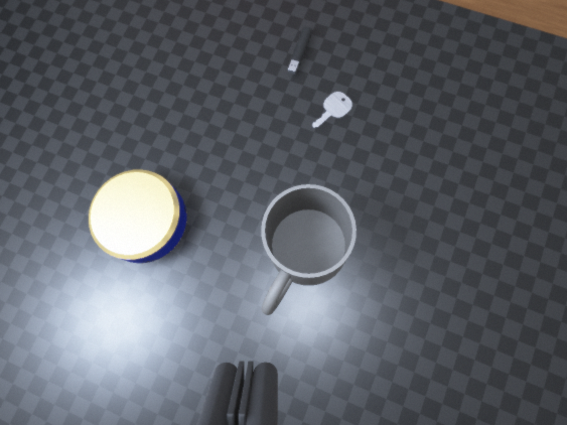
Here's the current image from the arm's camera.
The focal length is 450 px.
[request] How far does the camera sit from the can seen at (137, 217)? Tell me briefly.
[reply] Maybe 16.1 inches.
[request] How far does the camera sit from the key seen at (334, 108)? Tell me briefly.
[reply] Maybe 18.1 inches.
[request] How far does the camera sit from the mug seen at (305, 239)? Tell me briefly.
[reply] Maybe 16.9 inches.
[request] How far does the camera sit from the surface at (374, 120)? Tell me briefly.
[reply] Maybe 18.0 inches.
[request] How far does the camera sit from the surface at (20, 124)? Tell me briefly.
[reply] Maybe 18.8 inches.
[request] How far does the camera sit from the surface at (335, 63)? Tell me briefly.
[reply] Maybe 18.7 inches.
[request] distance from camera to the surface at (370, 91)? Tell me briefly.
[reply] Approximately 18.3 inches.
[request] what depth is the surface at (228, 148) at
Answer in a sentence.
[reply] It's roughly 18.1 inches from the lens.
